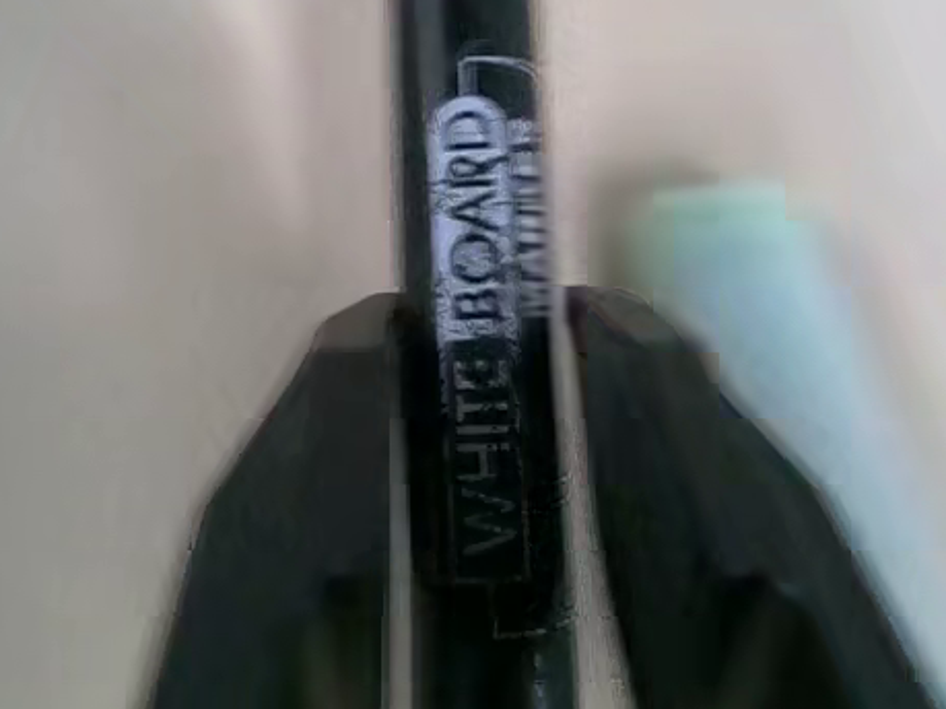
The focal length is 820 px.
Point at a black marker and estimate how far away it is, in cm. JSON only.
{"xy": [493, 656], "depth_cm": 8.3}
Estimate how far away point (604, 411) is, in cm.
7.4
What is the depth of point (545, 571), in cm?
8.5
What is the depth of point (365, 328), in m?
0.087
